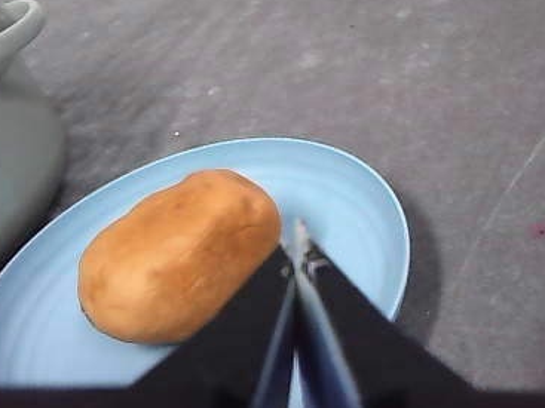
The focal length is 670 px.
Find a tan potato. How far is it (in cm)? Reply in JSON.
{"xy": [165, 266], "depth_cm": 26.5}
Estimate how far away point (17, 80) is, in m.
0.369
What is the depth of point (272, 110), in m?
0.451
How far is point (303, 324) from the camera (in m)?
0.110
